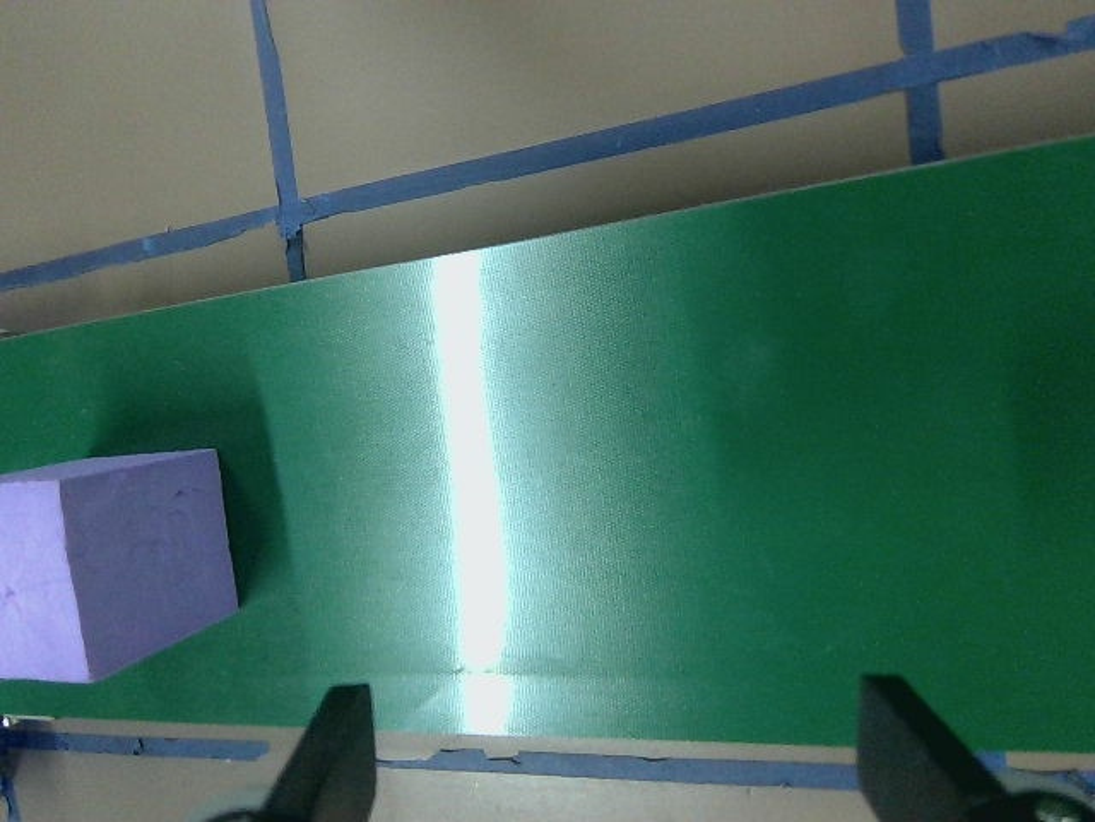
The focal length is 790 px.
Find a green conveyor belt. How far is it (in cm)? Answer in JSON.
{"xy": [685, 430], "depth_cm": 21.8}
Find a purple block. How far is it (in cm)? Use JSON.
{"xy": [112, 567], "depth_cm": 23.6}
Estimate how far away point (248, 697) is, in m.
0.28
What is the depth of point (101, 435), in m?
0.29
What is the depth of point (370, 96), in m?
0.31
